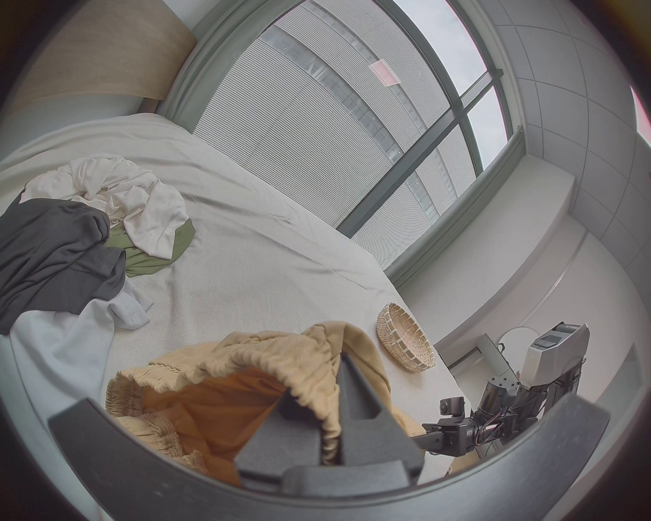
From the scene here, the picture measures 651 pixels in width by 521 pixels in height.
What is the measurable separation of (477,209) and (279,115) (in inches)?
84.67

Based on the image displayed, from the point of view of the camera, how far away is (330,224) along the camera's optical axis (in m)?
1.480

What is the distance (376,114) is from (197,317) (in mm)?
1489

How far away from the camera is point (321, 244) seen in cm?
83.6

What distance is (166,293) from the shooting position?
19.8 cm

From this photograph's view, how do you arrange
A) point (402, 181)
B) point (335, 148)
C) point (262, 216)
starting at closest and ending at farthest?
point (262, 216) → point (335, 148) → point (402, 181)

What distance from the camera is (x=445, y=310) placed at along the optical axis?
5.211ft

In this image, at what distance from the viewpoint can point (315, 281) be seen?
525mm

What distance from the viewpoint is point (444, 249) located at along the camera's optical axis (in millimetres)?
1761

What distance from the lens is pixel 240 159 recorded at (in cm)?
94.7

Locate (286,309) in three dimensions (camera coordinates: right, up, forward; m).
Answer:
(-0.081, -0.103, 0.358)

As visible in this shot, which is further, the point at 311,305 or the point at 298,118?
the point at 298,118

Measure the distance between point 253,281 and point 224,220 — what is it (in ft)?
0.648

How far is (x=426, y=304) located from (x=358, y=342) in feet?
6.684

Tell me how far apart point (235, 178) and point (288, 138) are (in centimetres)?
54.8

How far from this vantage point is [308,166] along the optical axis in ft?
3.710

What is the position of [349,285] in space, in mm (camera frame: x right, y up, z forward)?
(96, -98, 688)

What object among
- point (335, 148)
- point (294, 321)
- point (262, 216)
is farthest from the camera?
point (335, 148)

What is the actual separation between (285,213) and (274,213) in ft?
0.367

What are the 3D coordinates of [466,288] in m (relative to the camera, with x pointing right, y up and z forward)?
(1.469, -0.285, 1.506)

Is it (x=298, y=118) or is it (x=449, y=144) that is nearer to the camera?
(x=298, y=118)

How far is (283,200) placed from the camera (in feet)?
3.080

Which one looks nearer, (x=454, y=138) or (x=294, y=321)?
(x=294, y=321)
